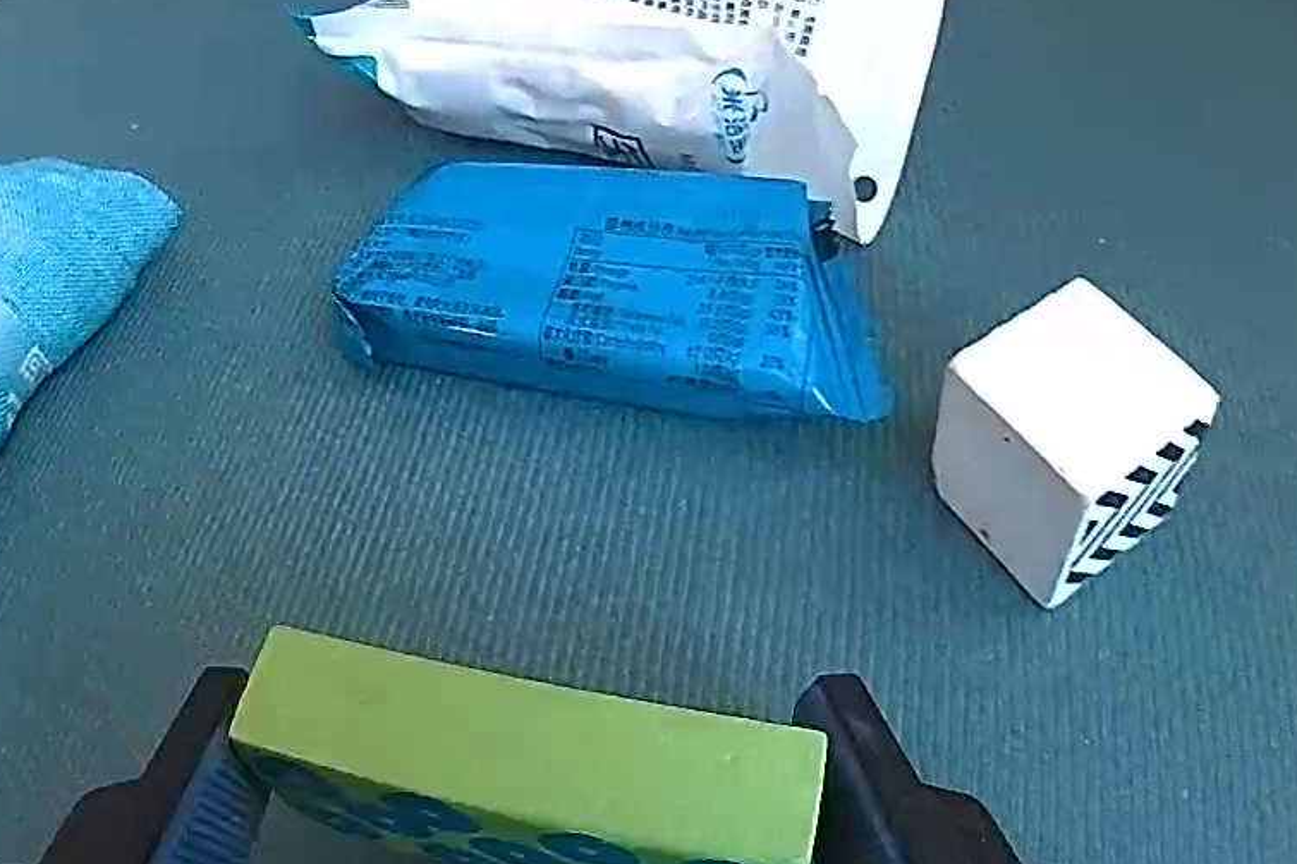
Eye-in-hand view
- If the white block at column 1072, row 430 is tapped gently on its left side as the camera sees it, so it shifts a bit, are the blue packet at column 672, row 291 and the white block at column 1072, row 430 closer together or further apart afterwards?
- further apart
- To look directly at the white block at column 1072, row 430, should a person facing the camera head-on turn right or left?
- left
